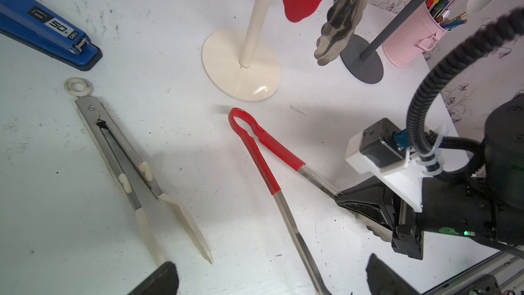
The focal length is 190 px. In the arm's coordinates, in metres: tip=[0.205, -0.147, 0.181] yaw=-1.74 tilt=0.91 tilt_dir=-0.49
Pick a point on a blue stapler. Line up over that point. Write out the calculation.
Blue stapler: pixel (48, 29)
Where the gripper would land: (223, 253)
Offset right in the picture ≈ -0.214 m
Offset up in the picture ≈ 0.216 m
Picture right, in the arm's axes = (cos(yaw), sin(yaw)) = (cos(-1.74), sin(-1.74)) = (-0.168, -0.986)
Picture up, in the arm's axes = (-sin(yaw), cos(yaw)) = (0.986, -0.168)
Move = offset right · picture right + offset up · picture up = -0.214 · (-0.168, -0.986) + 0.216 · (0.986, -0.168) = (0.249, 0.175) m
New position = tip + move = (0.205, -0.147) + (0.249, 0.175) = (0.454, 0.028) m
Distance to move = √(0.249² + 0.175²) = 0.304 m
Already lined up (within 0.02 m)? 0.304 ≥ 0.02, so no
